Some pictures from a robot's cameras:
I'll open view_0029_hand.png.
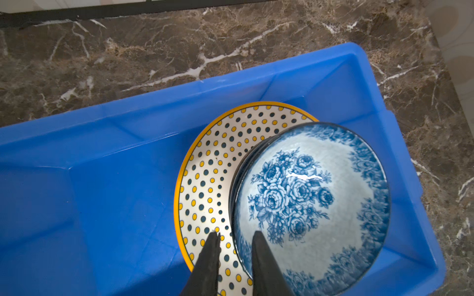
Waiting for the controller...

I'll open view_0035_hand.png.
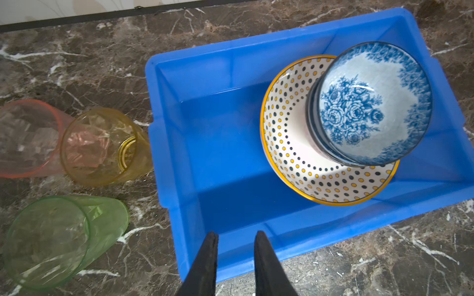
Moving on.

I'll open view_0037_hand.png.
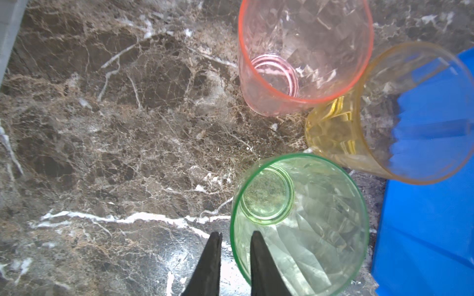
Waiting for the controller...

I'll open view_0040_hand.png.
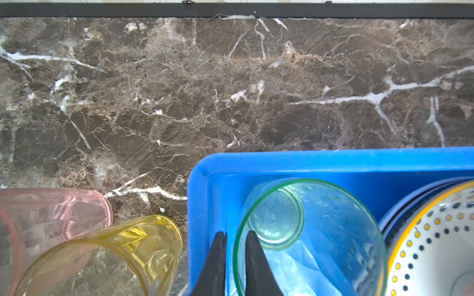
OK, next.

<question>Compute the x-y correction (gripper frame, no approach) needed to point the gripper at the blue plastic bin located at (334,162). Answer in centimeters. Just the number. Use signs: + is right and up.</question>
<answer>[5.6, 3.9]</answer>
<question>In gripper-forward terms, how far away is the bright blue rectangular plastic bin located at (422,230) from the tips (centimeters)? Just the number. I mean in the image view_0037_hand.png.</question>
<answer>3.7</answer>
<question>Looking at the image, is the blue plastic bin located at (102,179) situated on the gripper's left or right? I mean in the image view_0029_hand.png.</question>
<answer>left</answer>
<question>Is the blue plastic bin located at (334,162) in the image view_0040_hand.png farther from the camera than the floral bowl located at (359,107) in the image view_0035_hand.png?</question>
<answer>No</answer>
